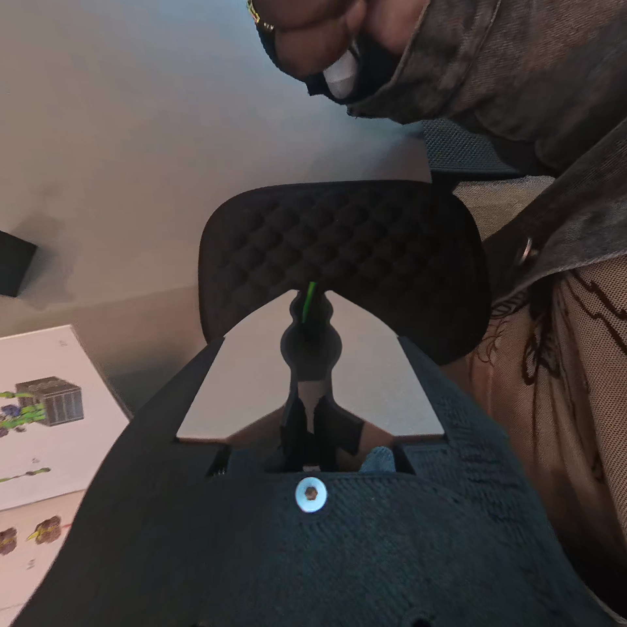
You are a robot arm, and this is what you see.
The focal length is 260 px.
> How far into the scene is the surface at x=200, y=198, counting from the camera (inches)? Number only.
7.3
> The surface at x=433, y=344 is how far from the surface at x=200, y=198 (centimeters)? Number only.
18.3
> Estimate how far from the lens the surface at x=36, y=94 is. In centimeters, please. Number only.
19.0
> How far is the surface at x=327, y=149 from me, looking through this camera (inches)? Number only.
7.7
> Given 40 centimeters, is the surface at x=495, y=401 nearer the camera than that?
yes
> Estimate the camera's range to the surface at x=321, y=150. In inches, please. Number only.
7.6
